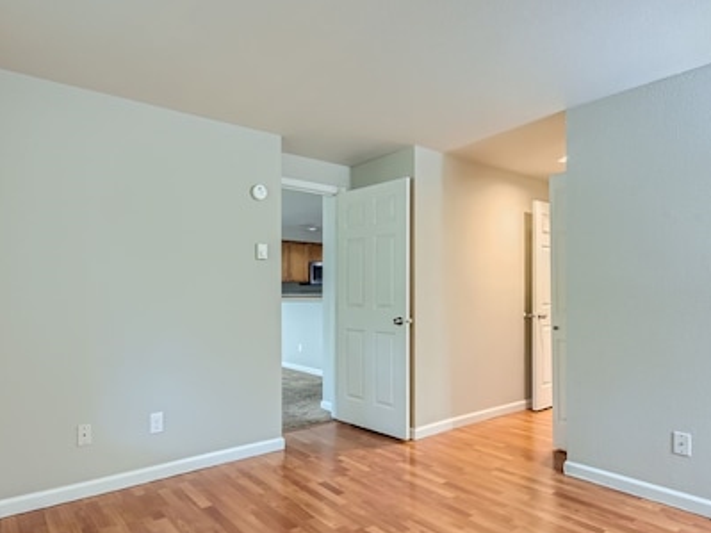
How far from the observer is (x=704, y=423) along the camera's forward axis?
262 cm

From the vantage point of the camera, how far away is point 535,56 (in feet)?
7.96

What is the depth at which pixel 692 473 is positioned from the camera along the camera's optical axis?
8.64ft

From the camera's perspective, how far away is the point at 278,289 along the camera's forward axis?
332 cm

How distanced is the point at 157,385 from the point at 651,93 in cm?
321

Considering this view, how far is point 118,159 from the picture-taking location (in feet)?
8.55

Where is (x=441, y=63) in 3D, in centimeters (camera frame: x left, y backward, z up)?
(-39, -245, 98)

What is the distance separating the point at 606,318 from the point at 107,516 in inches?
116

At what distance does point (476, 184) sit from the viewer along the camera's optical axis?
431 centimetres

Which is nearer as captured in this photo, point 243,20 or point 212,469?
point 243,20

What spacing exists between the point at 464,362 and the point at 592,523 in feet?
5.80

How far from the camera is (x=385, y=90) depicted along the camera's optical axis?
273 cm

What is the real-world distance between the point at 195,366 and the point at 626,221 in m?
2.67

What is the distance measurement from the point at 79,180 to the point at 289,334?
16.1 ft

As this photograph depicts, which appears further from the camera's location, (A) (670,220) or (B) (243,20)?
(A) (670,220)

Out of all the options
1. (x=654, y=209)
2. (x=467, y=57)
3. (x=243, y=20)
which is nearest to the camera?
(x=243, y=20)

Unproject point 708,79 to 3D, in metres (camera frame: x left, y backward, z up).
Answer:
(-1.72, -2.67, 0.92)

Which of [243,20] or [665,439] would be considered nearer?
[243,20]

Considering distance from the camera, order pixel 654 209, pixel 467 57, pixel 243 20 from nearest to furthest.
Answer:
1. pixel 243 20
2. pixel 467 57
3. pixel 654 209

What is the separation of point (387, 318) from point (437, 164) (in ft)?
4.25

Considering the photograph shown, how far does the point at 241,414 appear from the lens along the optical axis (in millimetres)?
3102

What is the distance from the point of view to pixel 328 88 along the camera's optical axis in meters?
2.67

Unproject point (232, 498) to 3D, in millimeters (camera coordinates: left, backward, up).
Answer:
(682, -2474, -1271)
